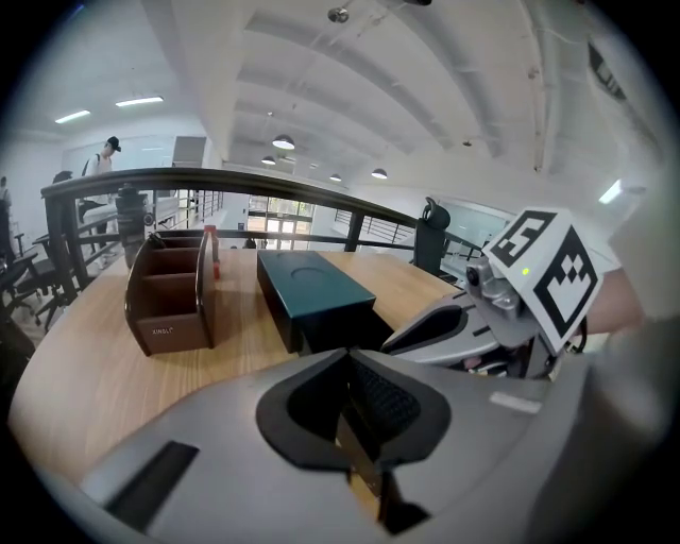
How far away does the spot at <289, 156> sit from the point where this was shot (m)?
5.435m

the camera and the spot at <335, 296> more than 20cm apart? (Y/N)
Y

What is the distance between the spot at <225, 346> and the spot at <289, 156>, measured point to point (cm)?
725.5cm

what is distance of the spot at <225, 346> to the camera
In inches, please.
7.1in

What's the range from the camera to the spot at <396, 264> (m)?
0.804m

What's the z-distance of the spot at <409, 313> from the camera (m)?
0.380m

